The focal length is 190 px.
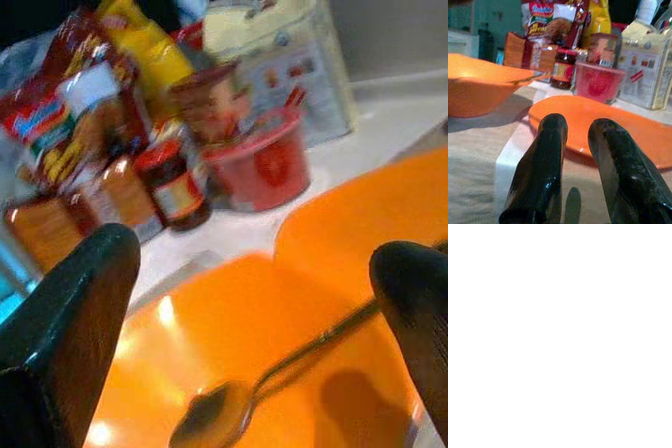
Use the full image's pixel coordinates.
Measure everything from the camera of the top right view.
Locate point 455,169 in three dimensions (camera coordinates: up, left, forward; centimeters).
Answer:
(-5.2, 9.6, 17.5)

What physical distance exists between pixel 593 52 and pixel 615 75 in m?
0.101

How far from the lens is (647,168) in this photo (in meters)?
0.063

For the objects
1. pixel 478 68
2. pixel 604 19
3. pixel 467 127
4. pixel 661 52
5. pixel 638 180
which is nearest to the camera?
pixel 638 180

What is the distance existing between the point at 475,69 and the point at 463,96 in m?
0.154

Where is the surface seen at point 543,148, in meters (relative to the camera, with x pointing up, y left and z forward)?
(-0.013, 0.006, 0.069)

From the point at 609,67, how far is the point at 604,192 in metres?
0.439

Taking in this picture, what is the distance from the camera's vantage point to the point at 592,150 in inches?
3.90

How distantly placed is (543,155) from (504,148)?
5.53 inches

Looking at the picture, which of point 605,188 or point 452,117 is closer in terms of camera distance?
point 605,188

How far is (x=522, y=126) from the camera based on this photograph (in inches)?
9.83

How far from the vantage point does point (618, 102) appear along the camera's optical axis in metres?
0.520

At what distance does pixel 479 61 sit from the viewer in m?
0.342

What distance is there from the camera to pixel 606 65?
18.72 inches

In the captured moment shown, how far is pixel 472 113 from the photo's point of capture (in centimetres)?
23.4

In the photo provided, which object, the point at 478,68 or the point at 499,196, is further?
the point at 478,68

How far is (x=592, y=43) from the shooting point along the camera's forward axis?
1.639 ft
